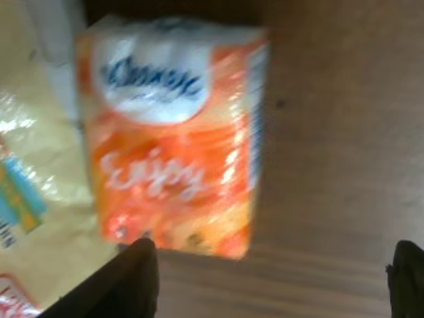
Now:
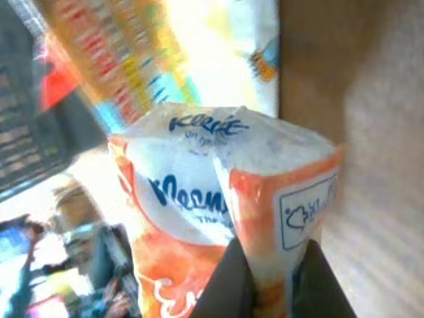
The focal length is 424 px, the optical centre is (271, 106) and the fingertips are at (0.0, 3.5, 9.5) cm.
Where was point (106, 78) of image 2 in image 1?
out of view
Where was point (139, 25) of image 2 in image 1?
out of view
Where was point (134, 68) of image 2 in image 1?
out of view
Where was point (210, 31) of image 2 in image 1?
[31, 108]
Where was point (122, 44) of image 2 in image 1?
out of view
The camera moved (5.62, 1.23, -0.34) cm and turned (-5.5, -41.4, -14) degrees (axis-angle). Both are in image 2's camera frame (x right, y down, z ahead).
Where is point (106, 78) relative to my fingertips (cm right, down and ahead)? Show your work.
In image 1: out of view, so can't triangulate
Estimated depth ≈ 13.7 cm
Right of the camera = (x - centre x) * depth / focal length = (106 - 271) * 13.7 / 424 = -5.3 cm
Down from the camera = (y - centre y) * depth / focal length = (78 - 106) * 13.7 / 424 = -0.9 cm
Offset = (right, down, depth) - fingertips = (-5.3, -0.9, 13.7) - (0.0, 3.5, 9.5) = (-5.3, -4.4, 4.2) cm
Is that point where the fingertips would close? no
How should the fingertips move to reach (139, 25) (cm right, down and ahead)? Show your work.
In image 1: out of view, so can't triangulate
Estimated depth ≈ 14.3 cm
Right of the camera = (x - centre x) * depth / focal length = (139 - 271) * 14.3 / 424 = -4.5 cm
Down from the camera = (y - centre y) * depth / focal length = (25 - 106) * 14.3 / 424 = -2.7 cm
Offset = (right, down, depth) - fingertips = (-4.5, -2.7, 14.3) - (0.0, 3.5, 9.5) = (-4.5, -6.2, 4.8) cm
Is that point where the fingertips would close? no
